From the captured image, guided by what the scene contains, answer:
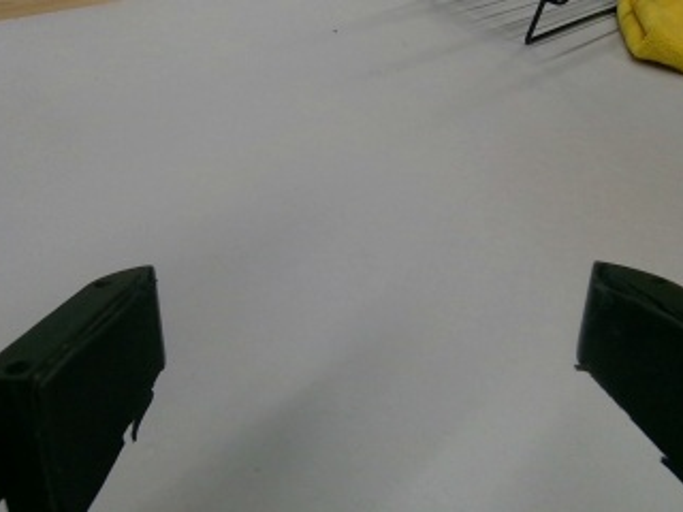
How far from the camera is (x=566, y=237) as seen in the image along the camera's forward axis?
227mm

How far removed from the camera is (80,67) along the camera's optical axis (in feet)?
0.903

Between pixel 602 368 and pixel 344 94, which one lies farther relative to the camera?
pixel 344 94

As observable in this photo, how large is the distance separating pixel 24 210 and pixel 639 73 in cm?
42.1

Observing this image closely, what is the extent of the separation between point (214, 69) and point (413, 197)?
6.23 inches

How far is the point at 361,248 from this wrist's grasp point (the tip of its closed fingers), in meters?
0.092

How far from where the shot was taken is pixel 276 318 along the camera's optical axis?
0.175 meters

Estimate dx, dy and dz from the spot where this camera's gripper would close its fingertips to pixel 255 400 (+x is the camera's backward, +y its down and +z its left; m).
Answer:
(-0.040, 0.041, 0.034)

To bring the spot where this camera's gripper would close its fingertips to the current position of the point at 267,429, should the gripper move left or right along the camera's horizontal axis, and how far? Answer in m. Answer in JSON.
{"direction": "left", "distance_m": 0.029}

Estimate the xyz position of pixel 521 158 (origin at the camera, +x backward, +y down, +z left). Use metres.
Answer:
(-0.267, -0.055, -0.102)

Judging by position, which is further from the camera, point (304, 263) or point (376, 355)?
point (304, 263)

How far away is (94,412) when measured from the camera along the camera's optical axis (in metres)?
0.068

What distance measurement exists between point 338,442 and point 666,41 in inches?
15.76

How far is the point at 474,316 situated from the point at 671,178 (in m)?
0.174

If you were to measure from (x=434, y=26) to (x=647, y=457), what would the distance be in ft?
1.104

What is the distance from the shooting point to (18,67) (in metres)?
0.267

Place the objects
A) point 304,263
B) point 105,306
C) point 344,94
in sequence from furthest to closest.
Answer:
1. point 344,94
2. point 304,263
3. point 105,306

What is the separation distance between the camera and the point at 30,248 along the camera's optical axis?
181 millimetres

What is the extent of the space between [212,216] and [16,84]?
0.160 meters

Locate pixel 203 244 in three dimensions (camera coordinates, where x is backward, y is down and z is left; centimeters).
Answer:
(-19.5, -0.5, 5.9)

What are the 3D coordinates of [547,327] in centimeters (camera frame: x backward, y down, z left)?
(-19.0, 2.9, -8.3)

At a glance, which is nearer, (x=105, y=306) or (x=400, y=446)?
(x=105, y=306)

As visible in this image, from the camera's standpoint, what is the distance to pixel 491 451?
153 mm

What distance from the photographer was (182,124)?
0.817 ft

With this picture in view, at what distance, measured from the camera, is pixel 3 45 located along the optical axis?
0.921ft

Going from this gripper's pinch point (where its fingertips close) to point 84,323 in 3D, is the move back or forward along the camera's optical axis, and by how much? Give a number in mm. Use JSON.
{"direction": "back", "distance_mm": 45}

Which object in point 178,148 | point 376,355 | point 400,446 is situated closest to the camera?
point 400,446
